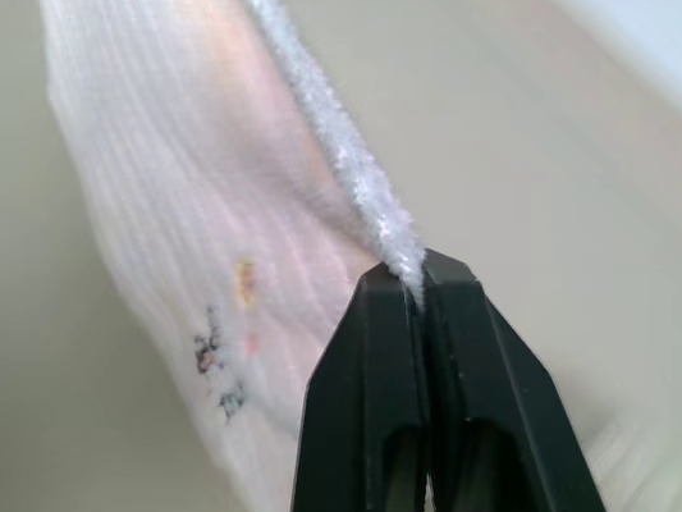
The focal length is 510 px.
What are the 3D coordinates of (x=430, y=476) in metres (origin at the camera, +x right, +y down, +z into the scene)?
(0.013, 0.032, 0.072)

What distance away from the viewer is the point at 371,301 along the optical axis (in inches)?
3.00

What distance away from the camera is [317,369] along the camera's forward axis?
2.72 inches

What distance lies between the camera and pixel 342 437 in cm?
6.1

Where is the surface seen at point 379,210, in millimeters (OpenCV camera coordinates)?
(7, -8, 92)

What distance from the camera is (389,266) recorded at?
8.5 centimetres

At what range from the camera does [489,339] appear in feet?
0.225

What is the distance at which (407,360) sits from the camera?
0.220 feet

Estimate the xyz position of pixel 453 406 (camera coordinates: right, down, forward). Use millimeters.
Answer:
(14, 19, 63)

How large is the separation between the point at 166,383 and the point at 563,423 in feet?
0.653

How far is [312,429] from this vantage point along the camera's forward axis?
0.205 feet

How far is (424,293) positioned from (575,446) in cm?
3.0

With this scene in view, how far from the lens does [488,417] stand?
60mm

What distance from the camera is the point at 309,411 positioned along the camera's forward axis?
0.211ft
